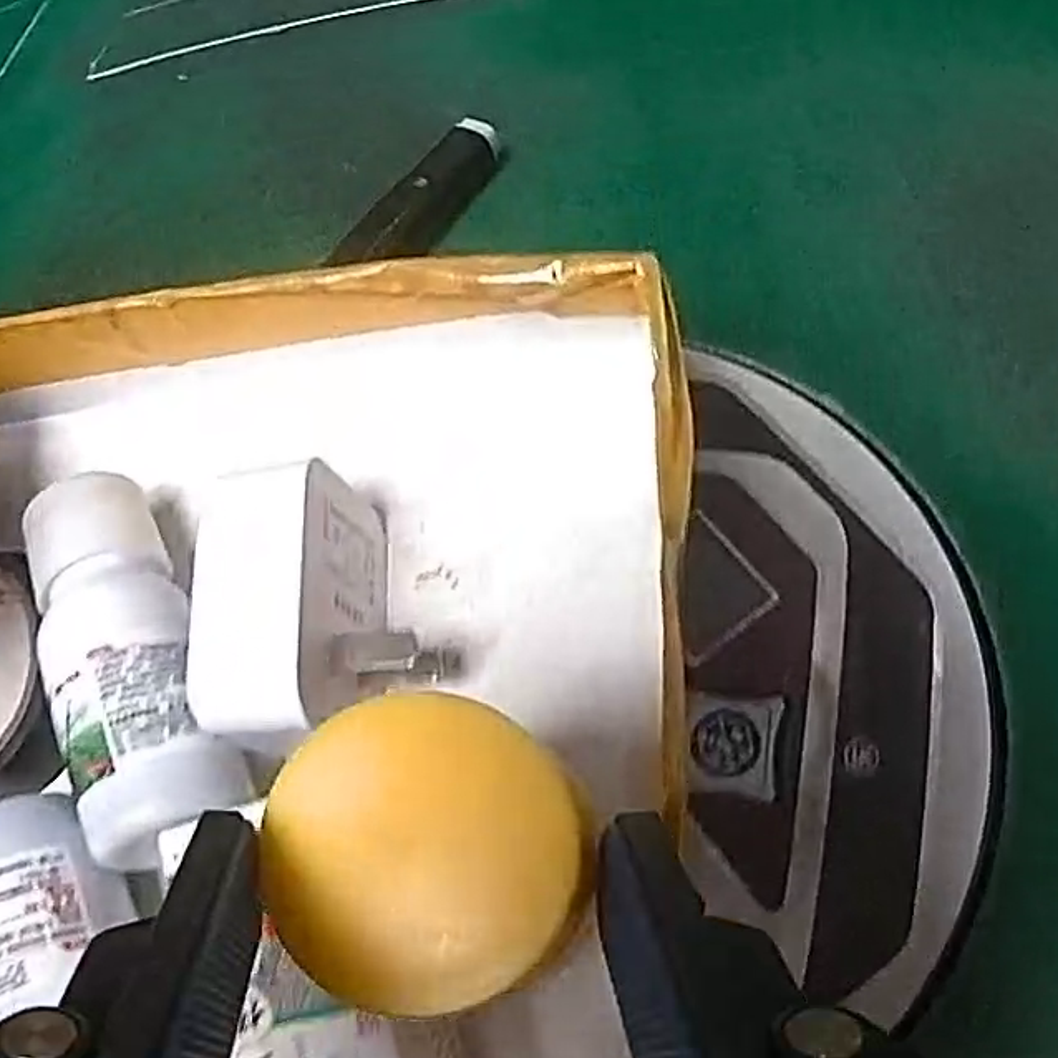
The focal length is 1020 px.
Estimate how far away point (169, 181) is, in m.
0.314
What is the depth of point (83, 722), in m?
0.178
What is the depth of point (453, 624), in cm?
19.7
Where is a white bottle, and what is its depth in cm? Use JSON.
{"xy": [146, 770], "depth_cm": 17.1}
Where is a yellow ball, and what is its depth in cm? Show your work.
Position in the image: (422, 829)
Opposite edges: (425, 692), (425, 1017)
Span in pixels = 1017 - 692 = 325 px
Real span ≈ 3.7 cm
Distance from the camera = focal length × real span / span in pixels = 1020 × 3.7 / 325 = 11.6 cm
